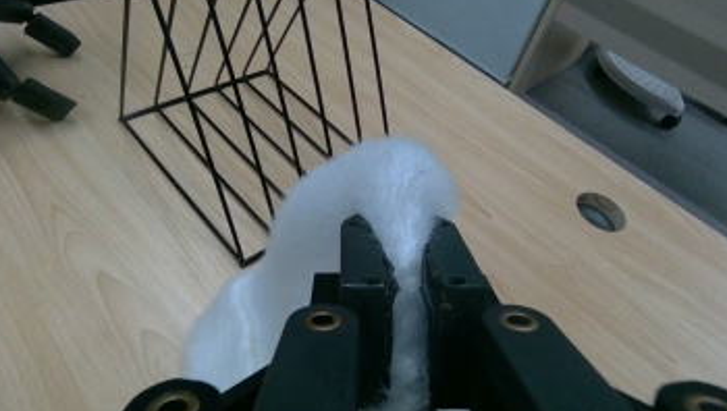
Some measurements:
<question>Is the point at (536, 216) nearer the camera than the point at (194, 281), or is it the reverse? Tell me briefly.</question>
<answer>Going with the point at (194, 281).</answer>
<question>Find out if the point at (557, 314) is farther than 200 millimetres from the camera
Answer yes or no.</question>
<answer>Yes.</answer>
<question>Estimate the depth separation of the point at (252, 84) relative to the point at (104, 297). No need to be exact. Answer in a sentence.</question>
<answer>I'd say 173 millimetres.</answer>
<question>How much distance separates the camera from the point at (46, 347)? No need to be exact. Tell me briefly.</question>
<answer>Looks like 265 millimetres.</answer>
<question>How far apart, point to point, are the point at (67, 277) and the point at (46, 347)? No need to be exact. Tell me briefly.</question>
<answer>Roughly 49 millimetres.</answer>
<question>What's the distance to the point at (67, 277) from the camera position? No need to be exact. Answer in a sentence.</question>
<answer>Its depth is about 296 millimetres.</answer>
